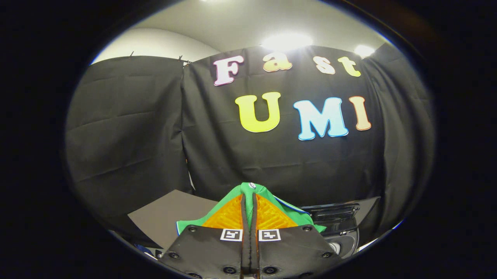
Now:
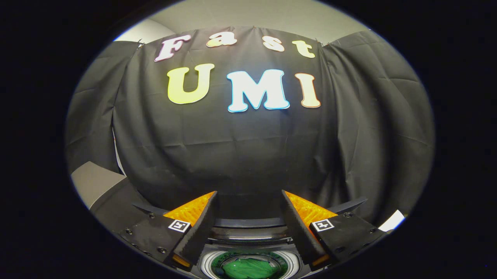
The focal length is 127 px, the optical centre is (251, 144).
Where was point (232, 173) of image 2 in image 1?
[301, 189]
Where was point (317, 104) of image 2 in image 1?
[369, 125]
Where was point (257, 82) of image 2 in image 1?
[321, 111]
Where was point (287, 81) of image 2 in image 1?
[344, 107]
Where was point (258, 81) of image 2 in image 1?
[321, 111]
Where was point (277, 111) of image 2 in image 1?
[338, 137]
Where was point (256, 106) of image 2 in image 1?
[322, 134]
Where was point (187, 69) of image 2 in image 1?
[254, 97]
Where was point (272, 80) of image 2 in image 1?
[333, 109]
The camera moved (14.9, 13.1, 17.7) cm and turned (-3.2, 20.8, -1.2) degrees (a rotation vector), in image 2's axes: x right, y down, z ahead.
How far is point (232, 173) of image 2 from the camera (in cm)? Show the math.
Same point in image 1: (301, 189)
Lens distortion: too large to triangulate
Estimated depth ~ 74.5 cm
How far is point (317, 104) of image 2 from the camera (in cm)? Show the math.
Same point in image 1: (369, 125)
Lens distortion: too large to triangulate
Estimated depth ~ 76.3 cm
